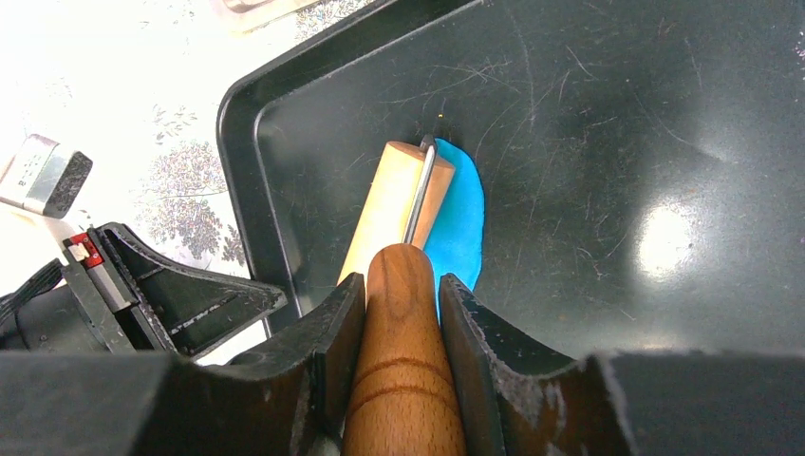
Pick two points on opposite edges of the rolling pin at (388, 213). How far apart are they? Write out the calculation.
Physical size ~ 3.8 cm
Endpoints: (364, 205), (430, 229)
Size in pixels = sqrt((430 - 364)**2 + (229 - 205)**2) = 70 px
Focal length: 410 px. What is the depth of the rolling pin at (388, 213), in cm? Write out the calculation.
Distance = focal length * physical size / size in pixels = 410 * 3.8 / 70 = 22.3 cm
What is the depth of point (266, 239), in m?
0.31
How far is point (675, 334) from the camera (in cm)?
20.2
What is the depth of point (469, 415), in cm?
9.0
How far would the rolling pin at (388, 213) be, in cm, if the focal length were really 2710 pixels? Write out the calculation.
Distance = focal length * physical size / size in pixels = 2710 * 3.8 / 70 = 147.1 cm
